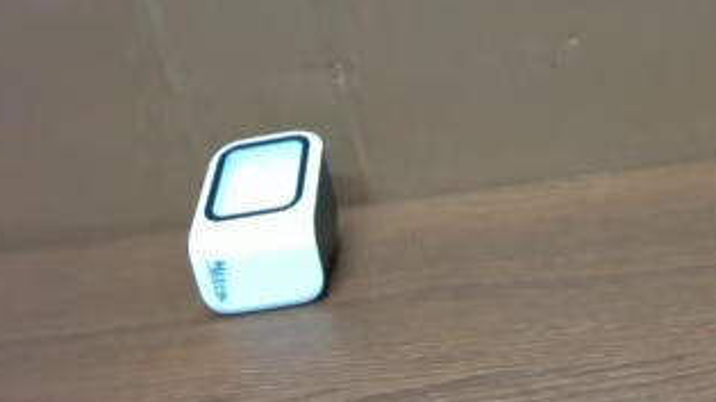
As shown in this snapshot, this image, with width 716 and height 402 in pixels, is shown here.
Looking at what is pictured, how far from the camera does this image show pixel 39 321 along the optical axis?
24.17 inches

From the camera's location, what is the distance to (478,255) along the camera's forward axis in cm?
53.4

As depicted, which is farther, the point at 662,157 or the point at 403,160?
the point at 403,160

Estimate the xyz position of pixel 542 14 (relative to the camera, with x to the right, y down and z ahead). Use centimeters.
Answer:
(14.5, -14.7, 56.8)

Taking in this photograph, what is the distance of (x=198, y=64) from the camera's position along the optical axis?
0.653 metres

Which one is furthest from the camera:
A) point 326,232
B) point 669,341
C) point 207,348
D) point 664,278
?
point 326,232

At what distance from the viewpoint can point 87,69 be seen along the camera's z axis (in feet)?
2.229

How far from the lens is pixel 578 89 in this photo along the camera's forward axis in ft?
1.916

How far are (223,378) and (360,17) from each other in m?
0.302

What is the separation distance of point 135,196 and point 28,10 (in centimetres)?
17.9

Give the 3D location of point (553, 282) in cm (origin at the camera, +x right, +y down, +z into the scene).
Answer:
(13.0, 5.4, 47.5)

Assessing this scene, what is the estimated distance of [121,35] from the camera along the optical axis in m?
0.658

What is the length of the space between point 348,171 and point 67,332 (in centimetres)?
25.4

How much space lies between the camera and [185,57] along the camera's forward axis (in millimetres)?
653

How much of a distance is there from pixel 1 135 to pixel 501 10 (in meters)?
0.470

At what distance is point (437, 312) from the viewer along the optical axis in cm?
47.6

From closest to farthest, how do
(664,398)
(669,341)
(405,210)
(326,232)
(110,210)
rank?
(664,398) → (669,341) → (326,232) → (405,210) → (110,210)

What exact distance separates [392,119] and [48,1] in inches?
11.86

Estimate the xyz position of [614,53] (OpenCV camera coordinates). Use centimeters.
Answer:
(20.5, -11.8, 56.6)

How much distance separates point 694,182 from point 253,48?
376 millimetres

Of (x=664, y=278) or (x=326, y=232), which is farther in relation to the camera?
(x=326, y=232)

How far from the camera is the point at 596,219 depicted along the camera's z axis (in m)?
0.539

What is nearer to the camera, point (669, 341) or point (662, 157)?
point (669, 341)
